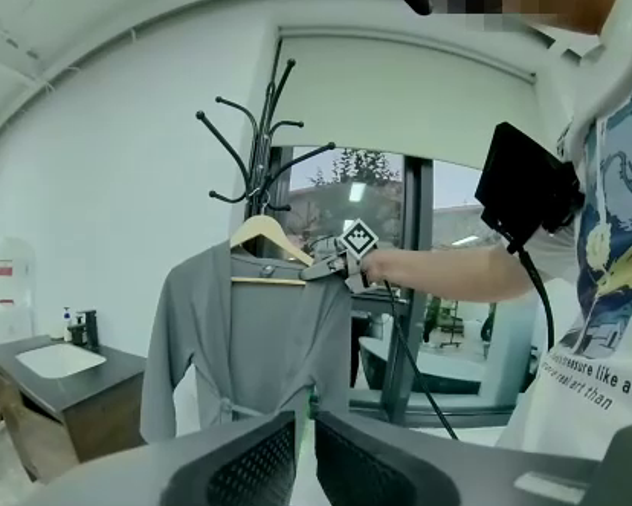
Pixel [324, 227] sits 1.106m from the camera.
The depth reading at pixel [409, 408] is 0.967m.
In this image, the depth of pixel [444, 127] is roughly 0.982m.
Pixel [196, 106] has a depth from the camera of 0.924m.
